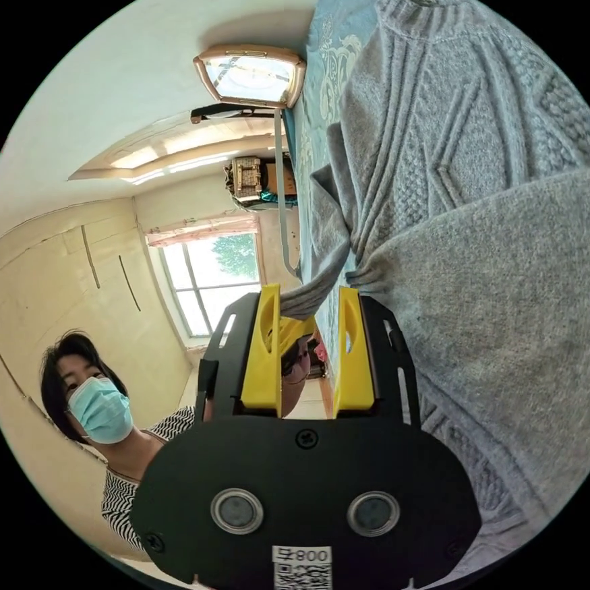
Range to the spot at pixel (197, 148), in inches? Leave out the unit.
51.1
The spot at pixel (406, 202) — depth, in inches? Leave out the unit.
4.3
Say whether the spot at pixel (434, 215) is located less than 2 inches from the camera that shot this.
no
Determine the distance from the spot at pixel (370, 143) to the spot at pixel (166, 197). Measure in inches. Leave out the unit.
130.3
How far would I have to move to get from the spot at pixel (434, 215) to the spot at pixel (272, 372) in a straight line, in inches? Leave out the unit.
4.7
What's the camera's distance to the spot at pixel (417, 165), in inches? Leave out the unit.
3.5
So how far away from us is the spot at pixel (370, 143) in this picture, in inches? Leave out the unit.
5.0
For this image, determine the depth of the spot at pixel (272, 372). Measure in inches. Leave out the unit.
2.7
